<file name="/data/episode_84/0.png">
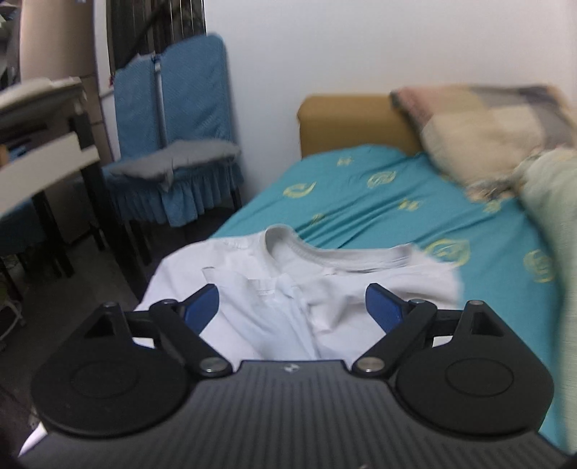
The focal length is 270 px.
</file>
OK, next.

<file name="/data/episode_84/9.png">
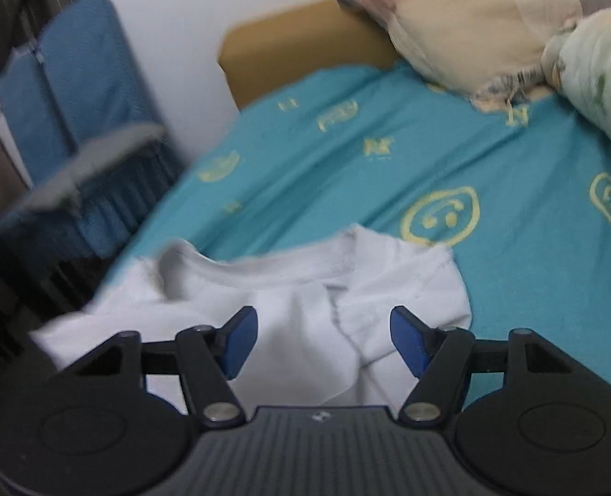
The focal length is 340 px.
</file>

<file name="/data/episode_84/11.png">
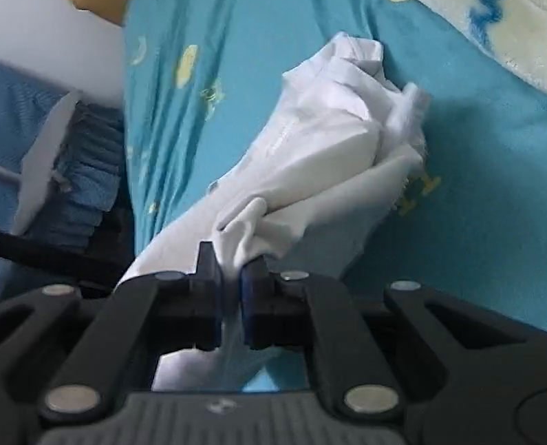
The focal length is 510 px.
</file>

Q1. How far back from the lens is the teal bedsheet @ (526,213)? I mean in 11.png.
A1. roughly 29.1 cm

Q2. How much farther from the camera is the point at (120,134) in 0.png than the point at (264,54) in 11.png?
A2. 60.2 cm

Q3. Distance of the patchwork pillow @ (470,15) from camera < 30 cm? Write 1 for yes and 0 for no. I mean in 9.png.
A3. 0

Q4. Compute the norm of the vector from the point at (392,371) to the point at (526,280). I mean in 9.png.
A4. roughly 12.6 cm

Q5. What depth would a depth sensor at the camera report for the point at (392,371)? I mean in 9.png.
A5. roughly 14.8 cm

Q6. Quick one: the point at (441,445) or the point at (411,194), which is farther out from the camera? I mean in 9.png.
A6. the point at (411,194)

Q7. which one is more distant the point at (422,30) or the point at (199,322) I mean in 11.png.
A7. the point at (422,30)

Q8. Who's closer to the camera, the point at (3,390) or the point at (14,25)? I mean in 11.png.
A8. the point at (3,390)

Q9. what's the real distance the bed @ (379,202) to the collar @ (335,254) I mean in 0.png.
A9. roughly 19.0 cm

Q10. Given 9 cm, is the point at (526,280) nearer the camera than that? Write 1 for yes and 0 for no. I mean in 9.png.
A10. 0

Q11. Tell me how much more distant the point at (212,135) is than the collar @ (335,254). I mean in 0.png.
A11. roughly 71.9 cm

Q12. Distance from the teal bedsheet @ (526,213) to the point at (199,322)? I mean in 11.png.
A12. roughly 25.8 cm

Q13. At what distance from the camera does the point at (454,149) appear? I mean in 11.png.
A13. roughly 34.6 cm

